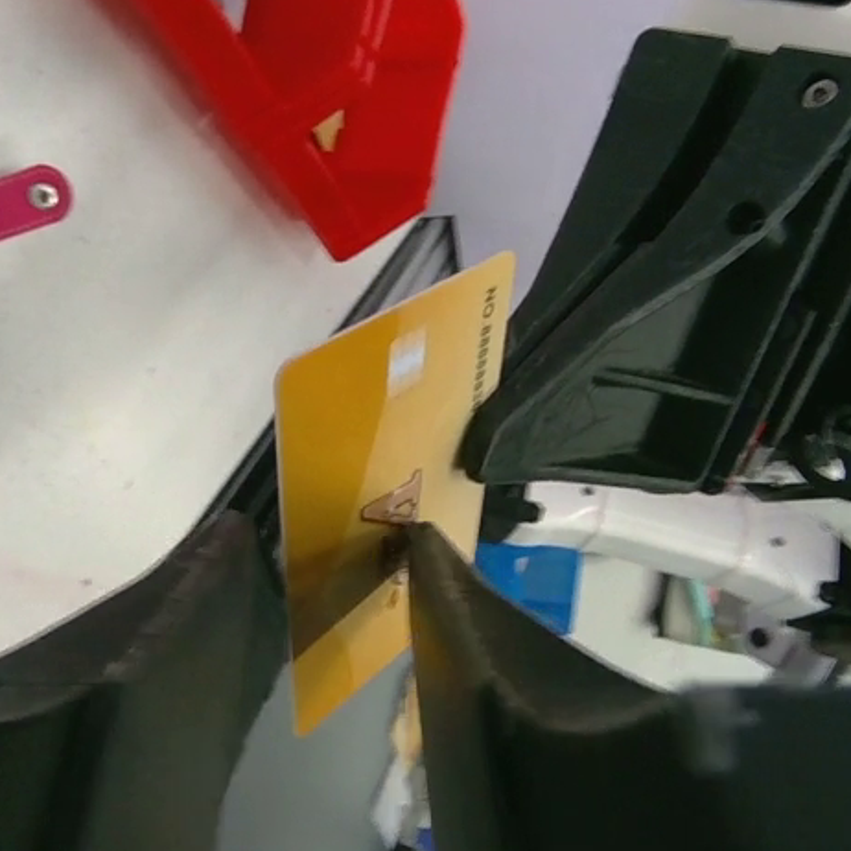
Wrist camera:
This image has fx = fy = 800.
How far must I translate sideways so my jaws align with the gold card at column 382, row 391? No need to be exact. right by 1 cm
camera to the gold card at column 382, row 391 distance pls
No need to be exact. 12 cm
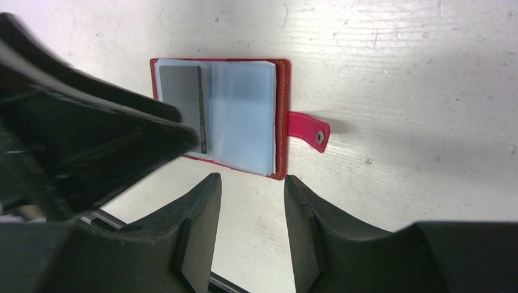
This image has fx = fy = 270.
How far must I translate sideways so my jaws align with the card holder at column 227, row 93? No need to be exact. left by 2 cm
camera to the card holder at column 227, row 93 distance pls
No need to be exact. 23 cm
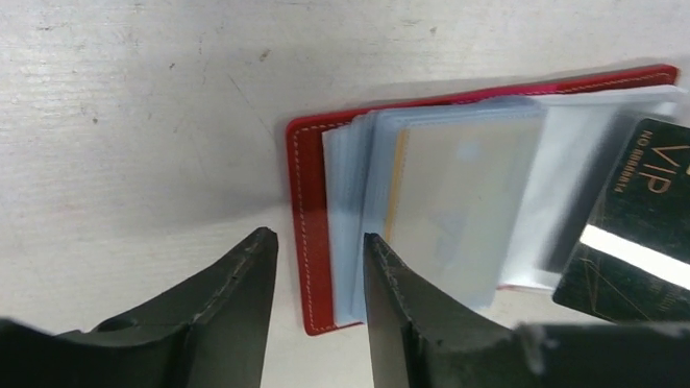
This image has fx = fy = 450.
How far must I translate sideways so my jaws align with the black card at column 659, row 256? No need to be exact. right by 13 cm
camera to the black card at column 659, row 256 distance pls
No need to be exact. 18 cm
